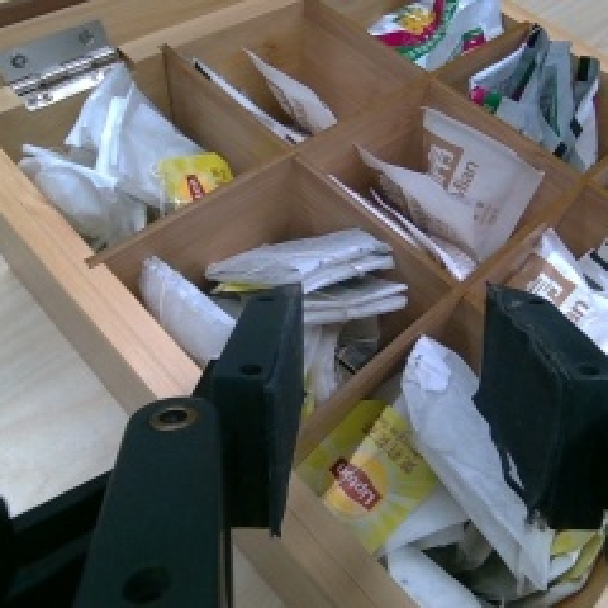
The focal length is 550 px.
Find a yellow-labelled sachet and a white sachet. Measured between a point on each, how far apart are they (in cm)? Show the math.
Yellow-labelled sachet: pixel (366, 472), depth ≈ 13.6 cm
White sachet: pixel (186, 312), depth ≈ 14.3 cm
Offset across the image ≈ 6.1 cm
Depth offset = 14.3 − 13.6 = 0.7 cm
Straight-line distance = √(offset across the image² + depth offset²) = √(6.1² + 0.7²) = 6.1 cm
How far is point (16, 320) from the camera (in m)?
0.214
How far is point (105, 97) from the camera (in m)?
0.180
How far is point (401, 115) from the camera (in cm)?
20.6
